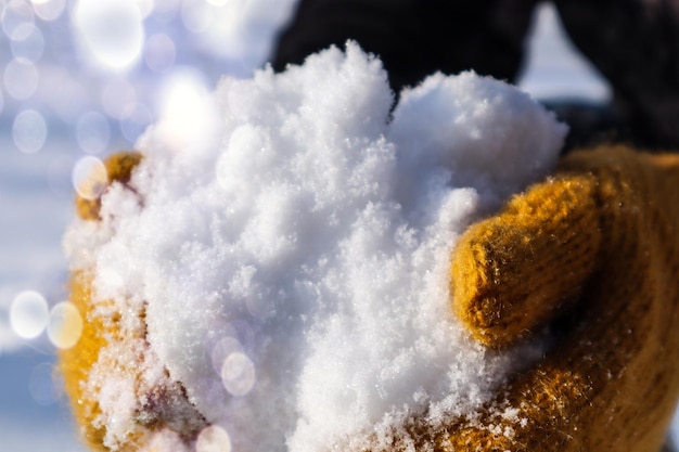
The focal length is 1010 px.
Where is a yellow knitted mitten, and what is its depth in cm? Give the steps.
Location: (109, 332)
Edge pixels: (104, 163), (132, 449)
Size in the image = sqrt((132 - 104)^2 + (449 - 163)^2) = 287 px
Physical size ≈ 10.5 cm
Distance = focal length * physical size / size in the image = 1010 * 10.5 / 287 = 37.0 cm
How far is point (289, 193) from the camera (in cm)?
36.6
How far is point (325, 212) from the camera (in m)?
0.368
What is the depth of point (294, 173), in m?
0.372
